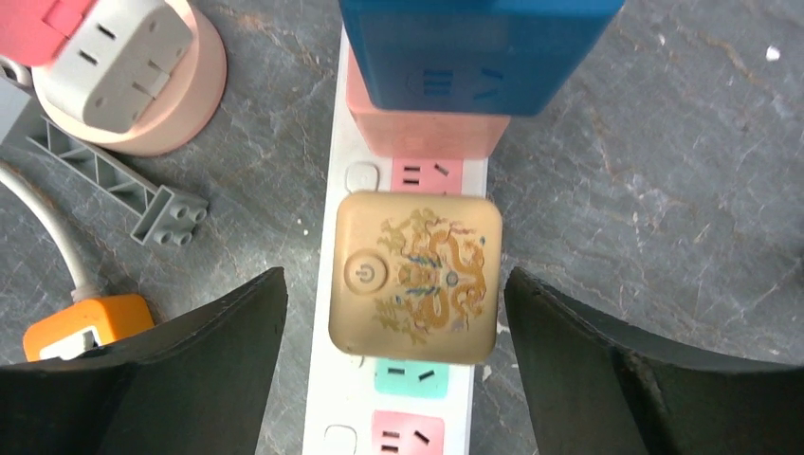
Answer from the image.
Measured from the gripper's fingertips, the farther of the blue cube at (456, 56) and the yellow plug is the yellow plug.
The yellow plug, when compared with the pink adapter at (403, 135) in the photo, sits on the left.
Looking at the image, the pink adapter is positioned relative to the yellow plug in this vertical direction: up.
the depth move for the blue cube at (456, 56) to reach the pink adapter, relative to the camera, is farther
